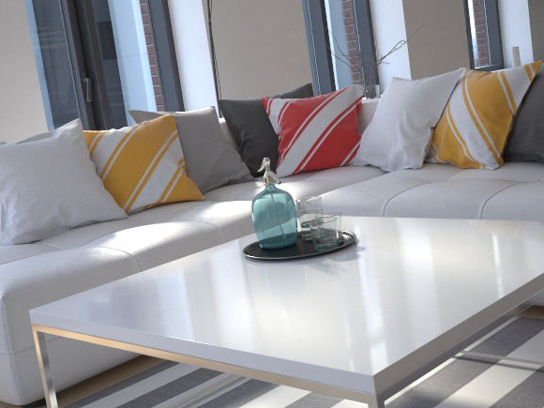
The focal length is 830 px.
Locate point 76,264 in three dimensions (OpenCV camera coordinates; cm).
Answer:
(-64, 20, 273)

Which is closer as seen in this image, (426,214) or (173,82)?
(426,214)

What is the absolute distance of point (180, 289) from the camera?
83.1 inches

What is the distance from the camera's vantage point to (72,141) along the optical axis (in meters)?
3.50

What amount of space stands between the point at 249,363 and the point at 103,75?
13.2ft

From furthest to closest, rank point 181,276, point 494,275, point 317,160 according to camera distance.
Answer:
point 317,160 > point 181,276 > point 494,275

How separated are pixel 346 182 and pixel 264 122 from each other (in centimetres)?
75

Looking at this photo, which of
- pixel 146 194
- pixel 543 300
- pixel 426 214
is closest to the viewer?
pixel 543 300

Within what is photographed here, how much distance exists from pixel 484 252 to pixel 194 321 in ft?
2.42

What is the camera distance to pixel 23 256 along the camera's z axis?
3003 millimetres

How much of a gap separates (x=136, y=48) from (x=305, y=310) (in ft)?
13.8

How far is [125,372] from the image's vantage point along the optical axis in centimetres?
289

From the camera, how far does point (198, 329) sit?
1.75m

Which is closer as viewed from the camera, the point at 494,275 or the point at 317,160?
the point at 494,275

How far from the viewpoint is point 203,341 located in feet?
5.47

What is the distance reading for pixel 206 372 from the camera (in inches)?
108

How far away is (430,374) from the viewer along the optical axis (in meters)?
2.45

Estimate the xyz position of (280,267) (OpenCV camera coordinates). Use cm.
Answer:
(2, 17, 218)

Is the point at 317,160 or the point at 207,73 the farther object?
the point at 207,73

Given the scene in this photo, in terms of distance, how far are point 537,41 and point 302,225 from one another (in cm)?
722

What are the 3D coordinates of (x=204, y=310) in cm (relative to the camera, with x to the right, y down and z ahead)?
(-15, 24, 189)

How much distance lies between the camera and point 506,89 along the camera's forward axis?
3.44m

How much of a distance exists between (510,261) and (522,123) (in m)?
1.59
